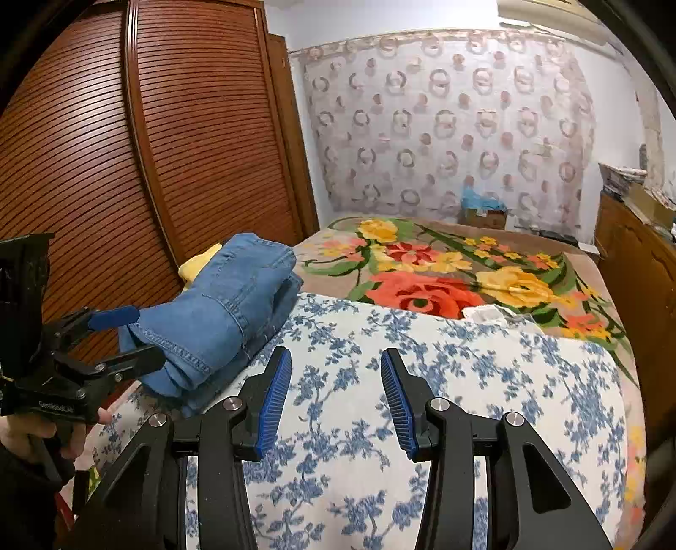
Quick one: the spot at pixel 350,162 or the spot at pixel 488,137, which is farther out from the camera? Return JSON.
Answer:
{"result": "spot at pixel 350,162"}
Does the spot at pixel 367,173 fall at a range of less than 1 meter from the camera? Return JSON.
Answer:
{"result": false}
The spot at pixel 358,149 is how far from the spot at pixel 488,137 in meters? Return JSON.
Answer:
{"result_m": 1.04}
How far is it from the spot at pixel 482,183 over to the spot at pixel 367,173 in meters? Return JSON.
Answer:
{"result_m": 0.93}
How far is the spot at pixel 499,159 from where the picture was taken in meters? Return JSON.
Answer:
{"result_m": 1.48}
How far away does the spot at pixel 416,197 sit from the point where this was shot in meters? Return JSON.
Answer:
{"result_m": 1.97}
